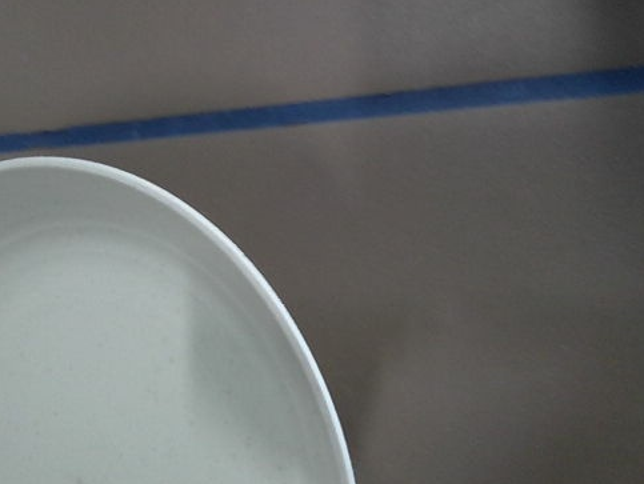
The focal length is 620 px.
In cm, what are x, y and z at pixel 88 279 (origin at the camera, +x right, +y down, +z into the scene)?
(-7.3, 1.2, 19.1)

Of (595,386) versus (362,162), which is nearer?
(595,386)

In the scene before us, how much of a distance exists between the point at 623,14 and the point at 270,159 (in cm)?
15.2

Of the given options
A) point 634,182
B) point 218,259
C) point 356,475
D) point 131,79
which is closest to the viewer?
point 218,259

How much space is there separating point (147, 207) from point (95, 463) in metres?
0.08

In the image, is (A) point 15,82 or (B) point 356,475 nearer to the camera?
(B) point 356,475

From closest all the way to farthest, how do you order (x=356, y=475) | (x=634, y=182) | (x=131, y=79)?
(x=634, y=182) → (x=356, y=475) → (x=131, y=79)

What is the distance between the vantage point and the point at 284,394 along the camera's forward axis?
6.89 inches

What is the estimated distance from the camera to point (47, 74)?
0.987 feet

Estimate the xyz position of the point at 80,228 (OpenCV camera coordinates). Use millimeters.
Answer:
(-74, -4, 188)

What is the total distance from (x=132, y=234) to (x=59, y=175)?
0.03m

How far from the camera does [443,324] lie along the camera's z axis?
0.817 feet

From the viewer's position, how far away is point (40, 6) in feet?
1.00

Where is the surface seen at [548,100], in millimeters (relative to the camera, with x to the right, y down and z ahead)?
(89, -55, 242)

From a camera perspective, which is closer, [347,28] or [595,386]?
[595,386]

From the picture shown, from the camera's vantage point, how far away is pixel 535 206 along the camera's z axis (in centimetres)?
24.2

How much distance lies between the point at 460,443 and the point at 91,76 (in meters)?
0.23

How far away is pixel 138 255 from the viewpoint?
0.609 feet

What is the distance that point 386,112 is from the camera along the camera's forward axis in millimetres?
258

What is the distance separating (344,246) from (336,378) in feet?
0.18

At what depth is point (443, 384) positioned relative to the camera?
24.8 cm

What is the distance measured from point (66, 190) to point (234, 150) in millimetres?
105

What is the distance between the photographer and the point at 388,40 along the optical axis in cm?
25.9
